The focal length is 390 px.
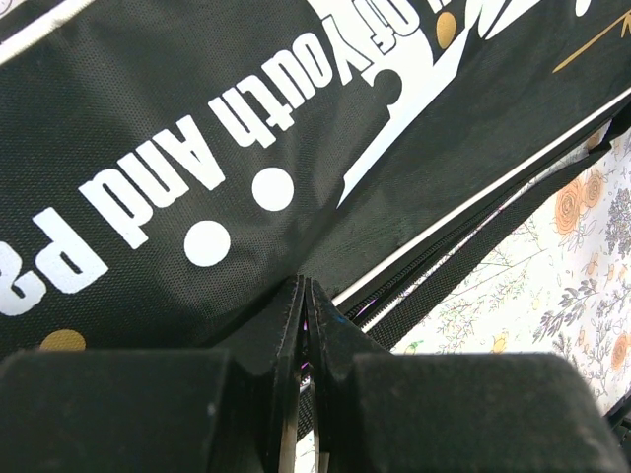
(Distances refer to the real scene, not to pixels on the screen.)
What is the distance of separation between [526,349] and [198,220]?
0.262 m

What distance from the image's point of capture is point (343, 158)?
161mm

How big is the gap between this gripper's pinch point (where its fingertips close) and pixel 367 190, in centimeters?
5.4

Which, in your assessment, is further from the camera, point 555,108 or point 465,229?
point 555,108

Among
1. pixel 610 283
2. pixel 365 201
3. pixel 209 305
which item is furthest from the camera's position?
pixel 610 283

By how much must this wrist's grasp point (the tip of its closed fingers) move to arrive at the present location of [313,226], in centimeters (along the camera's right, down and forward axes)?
(0.3, -2.4, 0.7)

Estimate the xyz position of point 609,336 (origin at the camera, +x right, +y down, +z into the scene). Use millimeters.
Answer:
(294, 94, 371)

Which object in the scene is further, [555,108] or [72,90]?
[555,108]

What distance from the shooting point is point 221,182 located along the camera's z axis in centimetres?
13.7

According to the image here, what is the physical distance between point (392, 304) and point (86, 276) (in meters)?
0.135

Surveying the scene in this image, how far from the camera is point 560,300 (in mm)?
299

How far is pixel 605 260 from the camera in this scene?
0.338 metres

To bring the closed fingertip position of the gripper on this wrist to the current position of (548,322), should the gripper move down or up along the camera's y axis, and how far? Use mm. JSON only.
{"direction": "down", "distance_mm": 46}

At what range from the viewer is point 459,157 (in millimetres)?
201

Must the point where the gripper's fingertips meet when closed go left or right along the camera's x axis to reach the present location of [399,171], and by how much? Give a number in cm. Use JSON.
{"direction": "right", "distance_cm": 4.4}

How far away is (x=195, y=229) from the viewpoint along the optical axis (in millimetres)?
133

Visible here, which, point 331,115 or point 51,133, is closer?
point 51,133

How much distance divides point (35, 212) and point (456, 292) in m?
0.203

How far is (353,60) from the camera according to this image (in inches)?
6.12

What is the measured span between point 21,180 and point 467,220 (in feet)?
0.653

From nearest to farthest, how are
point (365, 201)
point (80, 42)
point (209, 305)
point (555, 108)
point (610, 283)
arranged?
point (80, 42), point (209, 305), point (365, 201), point (555, 108), point (610, 283)

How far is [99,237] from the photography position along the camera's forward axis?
0.116 m

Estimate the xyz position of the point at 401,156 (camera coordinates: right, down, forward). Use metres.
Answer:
(0.044, -0.039, 0.179)

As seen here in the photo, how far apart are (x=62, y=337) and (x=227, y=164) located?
75 millimetres

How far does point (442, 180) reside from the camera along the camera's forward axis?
0.197m

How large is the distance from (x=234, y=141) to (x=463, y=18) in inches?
4.62

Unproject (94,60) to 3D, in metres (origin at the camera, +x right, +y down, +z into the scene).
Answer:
(-0.060, -0.051, 0.108)
